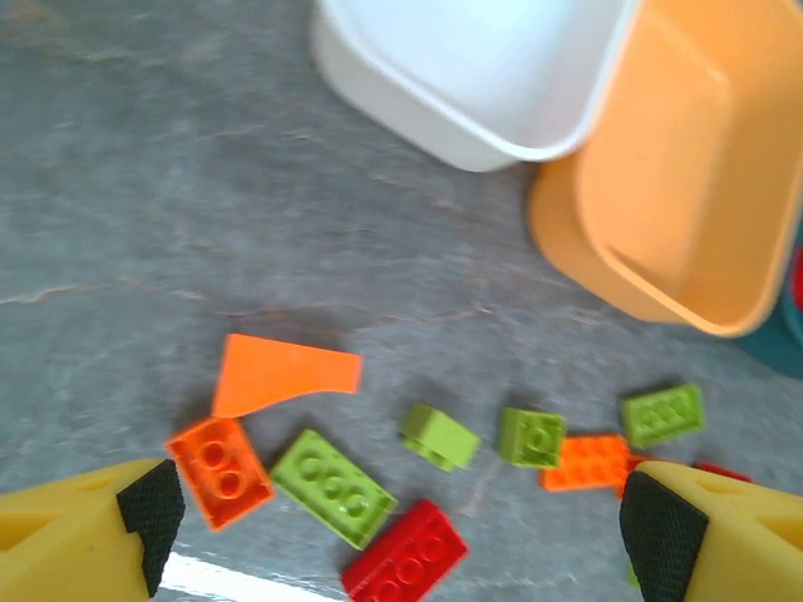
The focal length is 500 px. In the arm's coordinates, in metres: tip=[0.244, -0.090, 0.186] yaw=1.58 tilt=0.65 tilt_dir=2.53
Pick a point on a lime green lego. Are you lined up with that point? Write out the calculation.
Lime green lego: at (314, 473)
Going straight down, the gripper lands at: (278, 397)
Error right in the picture ≈ 0.022 m
Error up in the picture ≈ -0.043 m
Picture right, in the arm's axes = (cos(yaw), sin(yaw)) = (cos(1.58), sin(1.58)) = (-0.009, 1.000)
Picture up, in the arm's axes = (-sin(yaw), cos(yaw)) = (-1.000, -0.009)
Move = error right × picture right + error up × picture up = 0.022 × (-0.009, 1.000) + (-0.043) × (-1.000, -0.009) = (0.043, 0.022) m
Target = tip + move = (0.244, -0.090) + (0.043, 0.022) = (0.287, -0.068) m
Length of the move = √(0.043² + 0.022²) = 0.048 m
Lined up (within 0.02 m)? 0.048 ≥ 0.02, so no
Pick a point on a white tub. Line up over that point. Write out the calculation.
White tub: at (492, 84)
Going straight down, the gripper lands at: (278, 397)
Error right in the picture ≈ 0.140 m
Error up in the picture ≈ 0.188 m
Picture right, in the arm's axes = (cos(yaw), sin(yaw)) = (cos(1.58), sin(1.58)) = (-0.009, 1.000)
Picture up, in the arm's axes = (-sin(yaw), cos(yaw)) = (-1.000, -0.009)
Move = error right × picture right + error up × picture up = 0.140 × (-0.009, 1.000) + 0.188 × (-1.000, -0.009) = (-0.189, 0.138) m
Target = tip + move = (0.244, -0.090) + (-0.189, 0.138) = (0.055, 0.048) m
Length of the move = √((-0.189)² + 0.138²) = 0.234 m
Lined up already (within 0.02 m)? 0.234 ≥ 0.02, so no
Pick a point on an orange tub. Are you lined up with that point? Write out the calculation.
Orange tub: at (670, 216)
Going straight down, the gripper lands at: (278, 397)
Error right in the picture ≈ 0.290 m
Error up in the picture ≈ 0.112 m
Picture right, in the arm's axes = (cos(yaw), sin(yaw)) = (cos(1.58), sin(1.58)) = (-0.009, 1.000)
Picture up, in the arm's axes = (-sin(yaw), cos(yaw)) = (-1.000, -0.009)
Move = error right × picture right + error up × picture up = 0.290 × (-0.009, 1.000) + 0.112 × (-1.000, -0.009) = (-0.115, 0.289) m
Target = tip + move = (0.244, -0.090) + (-0.115, 0.289) = (0.129, 0.199) m
Length of the move = √((-0.115)² + 0.289²) = 0.311 m
Lined up (within 0.02 m)? 0.311 ≥ 0.02, so no
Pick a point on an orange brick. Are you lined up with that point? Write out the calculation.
Orange brick: at (592, 460)
Going straight down, the gripper lands at: (278, 397)
Error right in the picture ≈ 0.202 m
Error up in the picture ≈ -0.056 m
Picture right, in the arm's axes = (cos(yaw), sin(yaw)) = (cos(1.58), sin(1.58)) = (-0.009, 1.000)
Picture up, in the arm's axes = (-sin(yaw), cos(yaw)) = (-1.000, -0.009)
Move = error right × picture right + error up × picture up = 0.202 × (-0.009, 1.000) + (-0.056) × (-1.000, -0.009) = (0.054, 0.203) m
Target = tip + move = (0.244, -0.090) + (0.054, 0.203) = (0.298, 0.113) m
Length of the move = √(0.054² + 0.203²) = 0.210 m
Lined up (within 0.02 m)? 0.210 ≥ 0.02, so no
